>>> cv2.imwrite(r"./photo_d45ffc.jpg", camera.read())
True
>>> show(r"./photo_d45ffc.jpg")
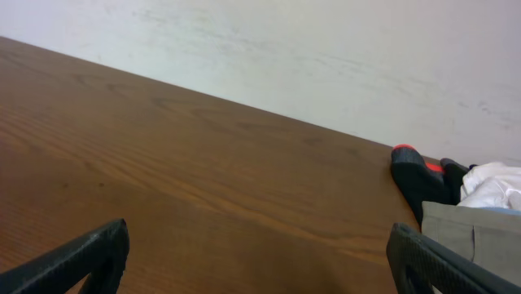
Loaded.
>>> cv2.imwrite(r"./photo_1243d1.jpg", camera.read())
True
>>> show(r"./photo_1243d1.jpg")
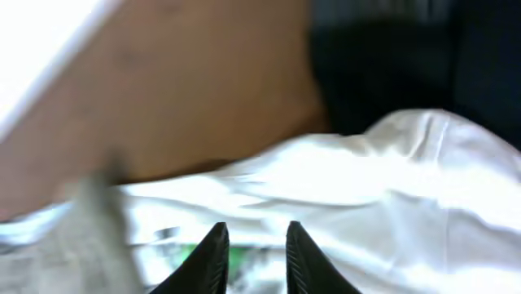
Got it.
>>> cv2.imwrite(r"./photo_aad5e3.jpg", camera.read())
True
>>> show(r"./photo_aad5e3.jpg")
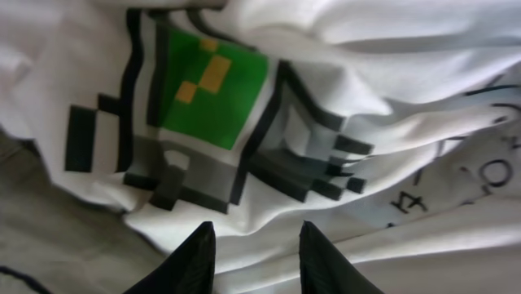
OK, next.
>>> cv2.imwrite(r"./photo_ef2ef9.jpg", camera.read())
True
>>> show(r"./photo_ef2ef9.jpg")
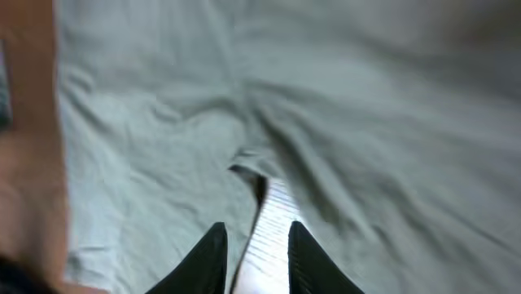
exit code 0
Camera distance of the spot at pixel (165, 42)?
11.0 inches.
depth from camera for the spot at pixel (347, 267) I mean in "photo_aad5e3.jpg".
2.5 inches.
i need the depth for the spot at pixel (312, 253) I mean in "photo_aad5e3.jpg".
2.9 inches.
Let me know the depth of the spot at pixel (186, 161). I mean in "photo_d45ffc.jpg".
15.8 inches.
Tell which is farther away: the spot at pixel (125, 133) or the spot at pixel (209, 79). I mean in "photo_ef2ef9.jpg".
The spot at pixel (125, 133).
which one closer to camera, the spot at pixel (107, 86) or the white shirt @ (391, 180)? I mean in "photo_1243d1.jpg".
The white shirt @ (391, 180).
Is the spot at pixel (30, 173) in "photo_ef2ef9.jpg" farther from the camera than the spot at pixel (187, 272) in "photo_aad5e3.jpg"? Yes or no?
Yes.
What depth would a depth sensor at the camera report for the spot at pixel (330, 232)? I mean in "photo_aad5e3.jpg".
6.2 inches.
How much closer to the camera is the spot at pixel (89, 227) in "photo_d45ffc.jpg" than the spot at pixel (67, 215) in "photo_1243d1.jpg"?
3.0 inches.
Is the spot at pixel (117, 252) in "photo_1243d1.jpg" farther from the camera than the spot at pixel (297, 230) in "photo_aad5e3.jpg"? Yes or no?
Yes.
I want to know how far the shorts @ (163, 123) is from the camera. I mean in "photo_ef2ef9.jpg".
11.5 inches.
